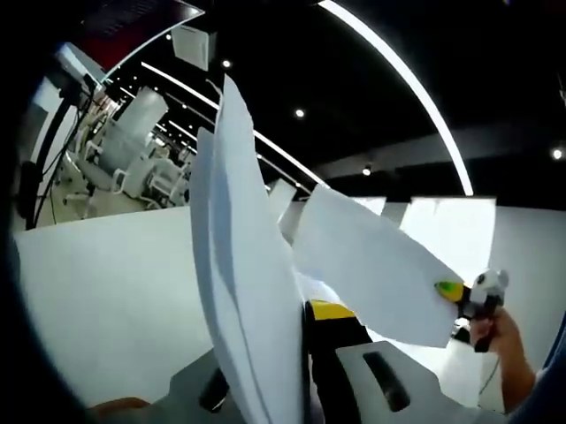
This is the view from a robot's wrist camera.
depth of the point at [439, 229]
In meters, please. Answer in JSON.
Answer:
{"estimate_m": 2.30}
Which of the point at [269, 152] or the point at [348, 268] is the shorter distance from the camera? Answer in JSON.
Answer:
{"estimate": "point at [348, 268]"}
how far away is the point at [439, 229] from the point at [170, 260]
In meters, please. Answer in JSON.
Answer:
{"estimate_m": 3.15}
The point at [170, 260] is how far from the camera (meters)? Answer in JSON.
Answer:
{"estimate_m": 0.22}
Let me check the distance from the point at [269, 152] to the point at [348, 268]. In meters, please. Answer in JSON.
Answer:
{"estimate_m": 5.26}
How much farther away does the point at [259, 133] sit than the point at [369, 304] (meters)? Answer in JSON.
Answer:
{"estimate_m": 3.87}
